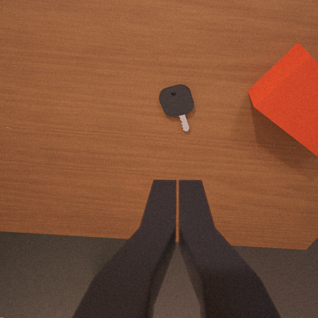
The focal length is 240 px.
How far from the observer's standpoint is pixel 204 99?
204mm

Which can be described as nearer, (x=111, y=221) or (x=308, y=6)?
(x=308, y=6)

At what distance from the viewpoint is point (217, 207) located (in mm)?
309

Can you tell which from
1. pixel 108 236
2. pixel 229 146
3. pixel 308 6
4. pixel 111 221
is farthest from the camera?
pixel 108 236

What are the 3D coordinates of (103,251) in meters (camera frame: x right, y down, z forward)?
(-0.476, 0.810, 2.159)

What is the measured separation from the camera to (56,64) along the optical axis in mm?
196

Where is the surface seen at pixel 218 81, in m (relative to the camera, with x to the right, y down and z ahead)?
(0.048, -0.062, 0.192)

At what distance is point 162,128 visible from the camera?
0.23m

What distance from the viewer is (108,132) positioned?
23.9 cm

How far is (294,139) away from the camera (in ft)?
0.73

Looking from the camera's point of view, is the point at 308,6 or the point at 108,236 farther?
the point at 108,236

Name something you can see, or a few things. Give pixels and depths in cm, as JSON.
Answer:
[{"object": "key", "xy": [177, 102], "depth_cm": 20.5}, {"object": "block", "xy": [307, 102], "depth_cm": 17.0}]

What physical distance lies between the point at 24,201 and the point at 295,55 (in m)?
0.34

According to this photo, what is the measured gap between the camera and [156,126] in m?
0.23

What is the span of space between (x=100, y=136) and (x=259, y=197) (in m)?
0.20

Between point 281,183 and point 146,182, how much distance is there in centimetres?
15.6

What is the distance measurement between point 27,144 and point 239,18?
0.23 m

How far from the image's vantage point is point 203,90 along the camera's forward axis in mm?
198
